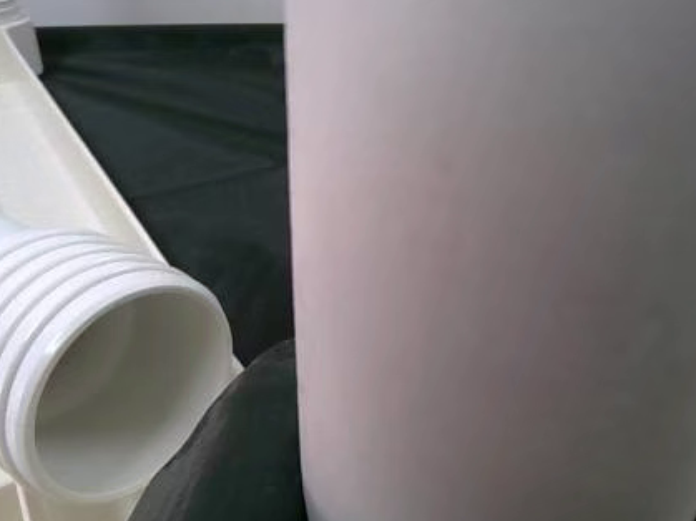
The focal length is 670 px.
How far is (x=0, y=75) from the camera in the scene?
18.27 inches

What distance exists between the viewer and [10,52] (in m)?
0.451

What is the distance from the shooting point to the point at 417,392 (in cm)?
4.9

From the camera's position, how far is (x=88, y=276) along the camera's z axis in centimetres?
12.5

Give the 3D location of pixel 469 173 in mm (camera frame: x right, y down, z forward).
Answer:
(9, -6, 49)

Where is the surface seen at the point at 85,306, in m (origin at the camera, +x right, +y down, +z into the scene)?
(-0.045, 0.008, 0.118)

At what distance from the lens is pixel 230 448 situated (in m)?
0.061

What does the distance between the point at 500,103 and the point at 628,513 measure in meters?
0.033

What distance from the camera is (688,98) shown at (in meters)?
0.044

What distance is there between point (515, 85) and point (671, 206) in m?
0.014

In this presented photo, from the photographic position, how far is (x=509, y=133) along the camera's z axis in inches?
1.86

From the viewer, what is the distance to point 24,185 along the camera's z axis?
380 mm

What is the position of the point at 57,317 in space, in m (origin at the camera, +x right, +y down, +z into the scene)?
(-0.050, 0.010, 0.118)

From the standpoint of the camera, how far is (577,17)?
0.142ft
